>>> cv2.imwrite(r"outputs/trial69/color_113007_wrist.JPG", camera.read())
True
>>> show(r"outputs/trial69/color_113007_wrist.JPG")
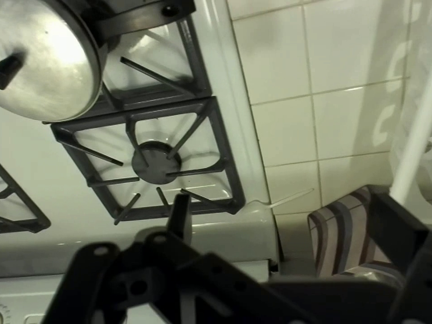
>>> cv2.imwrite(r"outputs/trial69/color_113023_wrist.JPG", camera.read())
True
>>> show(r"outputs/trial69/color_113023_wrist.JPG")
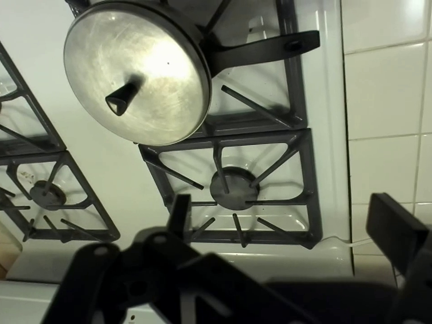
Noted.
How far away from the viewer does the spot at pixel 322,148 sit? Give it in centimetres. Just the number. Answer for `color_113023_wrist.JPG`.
45
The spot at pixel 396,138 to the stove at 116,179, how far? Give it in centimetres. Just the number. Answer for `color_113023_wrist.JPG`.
45
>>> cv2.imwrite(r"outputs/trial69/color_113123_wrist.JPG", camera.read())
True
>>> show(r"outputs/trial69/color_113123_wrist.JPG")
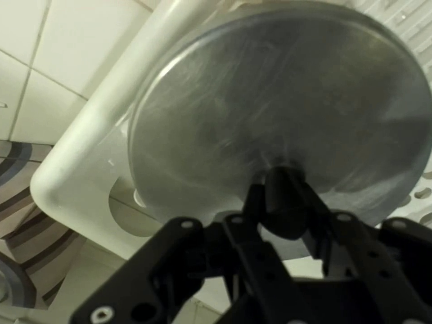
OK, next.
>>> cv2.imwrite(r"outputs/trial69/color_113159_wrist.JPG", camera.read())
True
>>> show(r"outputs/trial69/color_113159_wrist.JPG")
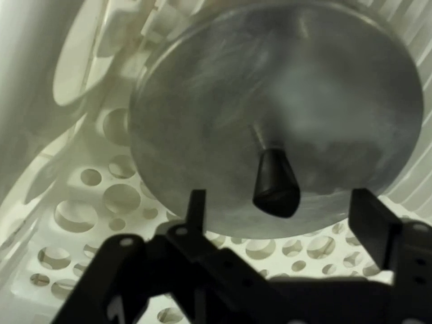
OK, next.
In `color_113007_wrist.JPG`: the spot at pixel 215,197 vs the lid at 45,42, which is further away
spot at pixel 215,197
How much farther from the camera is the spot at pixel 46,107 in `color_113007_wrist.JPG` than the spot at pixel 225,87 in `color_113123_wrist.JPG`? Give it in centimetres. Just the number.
24
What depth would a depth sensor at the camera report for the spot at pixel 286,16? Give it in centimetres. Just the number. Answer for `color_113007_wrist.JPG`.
37
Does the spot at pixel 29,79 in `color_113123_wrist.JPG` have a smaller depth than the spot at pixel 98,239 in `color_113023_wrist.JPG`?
Yes.
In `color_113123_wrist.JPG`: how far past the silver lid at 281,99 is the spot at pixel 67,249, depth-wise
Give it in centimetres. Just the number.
20
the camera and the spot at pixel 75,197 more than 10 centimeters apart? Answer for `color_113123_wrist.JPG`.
Yes.
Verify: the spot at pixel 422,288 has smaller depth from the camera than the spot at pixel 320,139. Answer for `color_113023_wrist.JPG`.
Yes.
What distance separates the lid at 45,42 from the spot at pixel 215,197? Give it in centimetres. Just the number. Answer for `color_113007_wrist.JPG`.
36
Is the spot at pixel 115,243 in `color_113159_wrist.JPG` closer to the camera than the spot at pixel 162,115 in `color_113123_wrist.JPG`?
Yes.
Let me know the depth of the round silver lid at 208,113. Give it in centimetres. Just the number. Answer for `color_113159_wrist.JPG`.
16
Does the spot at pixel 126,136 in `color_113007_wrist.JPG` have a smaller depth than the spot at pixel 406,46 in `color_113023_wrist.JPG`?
No.
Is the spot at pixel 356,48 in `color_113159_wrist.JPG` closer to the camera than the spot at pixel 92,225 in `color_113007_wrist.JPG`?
Yes.
